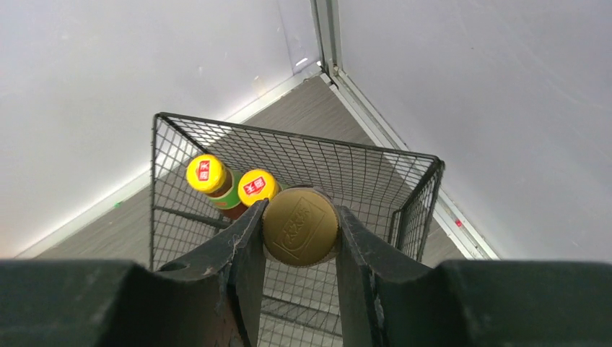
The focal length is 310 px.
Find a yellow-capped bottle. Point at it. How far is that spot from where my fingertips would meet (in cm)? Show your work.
Where the fingertips would meet: pixel (301, 209), depth ≈ 14.9 cm
Yellow-capped bottle: pixel (213, 178), depth ≈ 27.0 cm
Forward = object depth − fingertip depth = 27.0 − 14.9 = 12.1 cm
Right of the fingertips ≈ -7.9 cm
Down from the fingertips ≈ -1.3 cm
Total distance = √(forward² + right² + down²) = √(12.1² + (-7.9)² + (-1.3)²) = 14.5 cm
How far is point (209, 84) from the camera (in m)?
0.476
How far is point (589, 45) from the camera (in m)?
0.189
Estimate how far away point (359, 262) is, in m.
0.079
